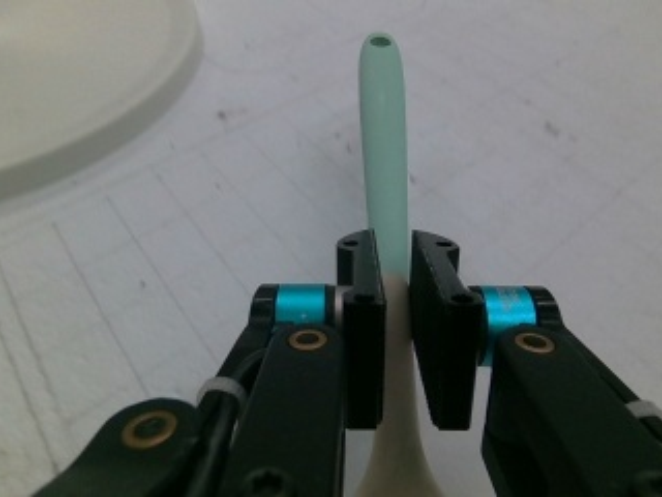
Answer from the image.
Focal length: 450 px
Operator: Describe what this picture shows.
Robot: Two black gripper jaws with bright blue parts are closed around a utensil with a pale green and beige handle, above a white surface marked with faint lines, with part of a round pale object at the top left.
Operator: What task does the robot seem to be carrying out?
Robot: It seems to be gripping or picking up a utensil by its handle.
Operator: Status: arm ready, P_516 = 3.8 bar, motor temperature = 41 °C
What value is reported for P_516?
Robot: 3.8 bar
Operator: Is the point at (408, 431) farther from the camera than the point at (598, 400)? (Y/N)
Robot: Y
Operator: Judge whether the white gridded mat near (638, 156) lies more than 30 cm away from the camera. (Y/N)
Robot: N
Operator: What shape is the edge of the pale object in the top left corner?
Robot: Curved, like part of a circle
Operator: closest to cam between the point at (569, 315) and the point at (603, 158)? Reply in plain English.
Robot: When the point at (569, 315) and the point at (603, 158) are compared by distance to the camera, the closer is the point at (569, 315).
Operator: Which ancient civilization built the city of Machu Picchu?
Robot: The Inca civilization built Machu Picchu.
